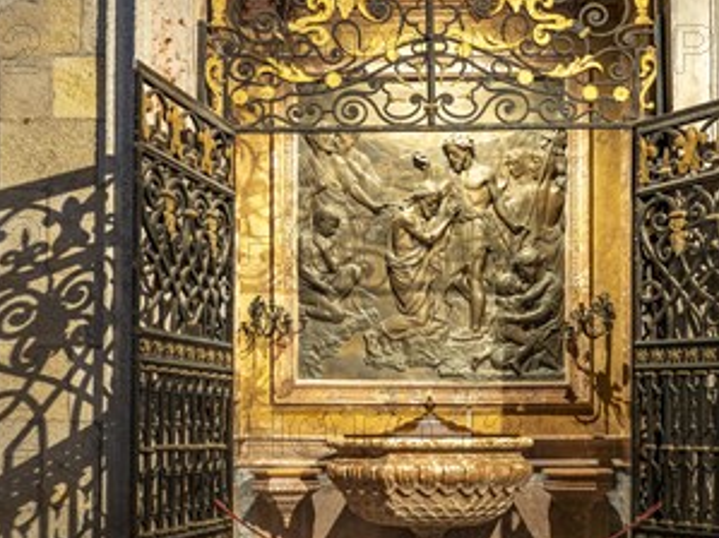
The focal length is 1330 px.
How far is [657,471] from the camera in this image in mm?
4590

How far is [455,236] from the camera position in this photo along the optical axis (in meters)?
6.77

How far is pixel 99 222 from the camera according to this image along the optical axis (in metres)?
4.70

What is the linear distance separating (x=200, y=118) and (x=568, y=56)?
111 inches

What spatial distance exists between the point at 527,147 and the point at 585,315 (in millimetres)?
911

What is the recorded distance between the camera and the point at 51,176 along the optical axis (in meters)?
4.76

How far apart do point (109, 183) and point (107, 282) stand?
0.34m

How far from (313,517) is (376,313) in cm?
107

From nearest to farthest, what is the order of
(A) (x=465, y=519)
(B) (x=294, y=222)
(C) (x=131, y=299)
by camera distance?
1. (C) (x=131, y=299)
2. (A) (x=465, y=519)
3. (B) (x=294, y=222)

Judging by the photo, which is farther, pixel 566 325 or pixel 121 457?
pixel 566 325

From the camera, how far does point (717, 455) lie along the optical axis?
4377 millimetres

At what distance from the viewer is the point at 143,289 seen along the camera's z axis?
4.17 metres

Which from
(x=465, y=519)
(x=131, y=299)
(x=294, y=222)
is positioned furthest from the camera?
(x=294, y=222)

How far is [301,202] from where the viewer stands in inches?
270

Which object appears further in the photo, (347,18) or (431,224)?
(431,224)

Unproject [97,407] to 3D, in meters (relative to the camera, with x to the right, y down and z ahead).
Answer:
(-0.90, 0.48, 4.65)

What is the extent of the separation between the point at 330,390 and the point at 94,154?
2357mm

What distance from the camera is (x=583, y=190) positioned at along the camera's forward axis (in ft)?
22.1

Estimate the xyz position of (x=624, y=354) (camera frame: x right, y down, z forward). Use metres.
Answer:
(1.32, 0.43, 6.61)

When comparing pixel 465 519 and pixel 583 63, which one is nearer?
pixel 583 63

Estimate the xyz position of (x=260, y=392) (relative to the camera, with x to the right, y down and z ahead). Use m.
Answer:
(-0.50, 0.63, 6.77)

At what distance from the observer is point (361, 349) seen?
22.2 ft

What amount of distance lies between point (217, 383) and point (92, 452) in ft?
1.61
